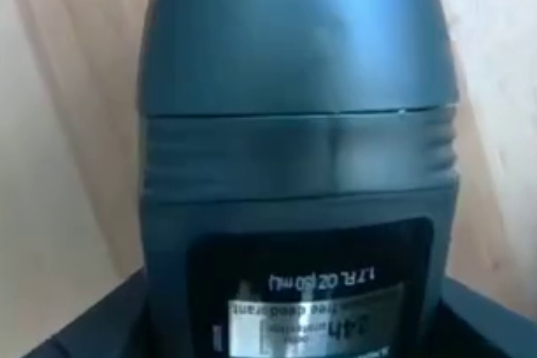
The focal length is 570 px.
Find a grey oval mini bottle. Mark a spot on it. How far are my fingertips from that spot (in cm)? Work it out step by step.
Where the fingertips would meet: pixel (295, 300), depth ≈ 10.9 cm
Grey oval mini bottle: pixel (295, 150), depth ≈ 7.0 cm
Forward = object depth − fingertip depth = 7.0 − 10.9 = -3.9 cm
Right of the fingertips ≈ -0.4 cm
Down from the fingertips ≈ -2.5 cm
Straight-line distance = √(forward² + right² + down²) = √((-3.9)² + (-0.4)² + (-2.5)²) = 4.6 cm
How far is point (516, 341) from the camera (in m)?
0.072
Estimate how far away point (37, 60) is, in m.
0.110
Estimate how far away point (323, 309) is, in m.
0.073
